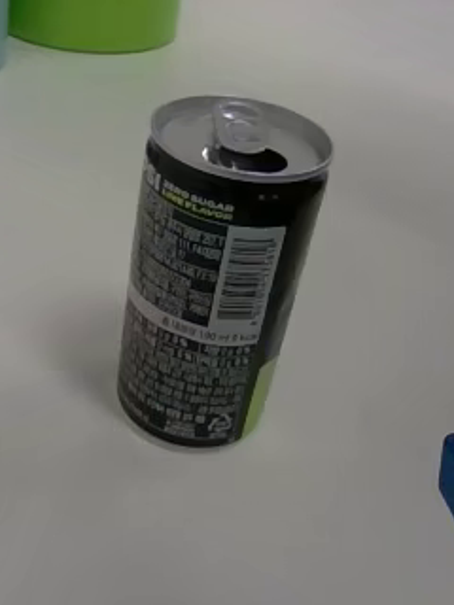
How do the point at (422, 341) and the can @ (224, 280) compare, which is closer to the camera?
the can @ (224, 280)
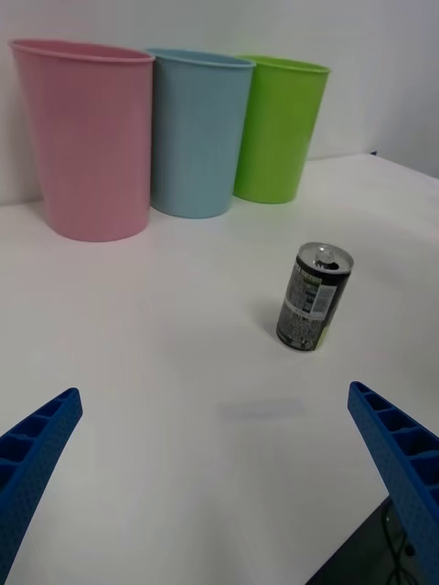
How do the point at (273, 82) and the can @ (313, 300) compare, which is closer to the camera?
the can @ (313, 300)
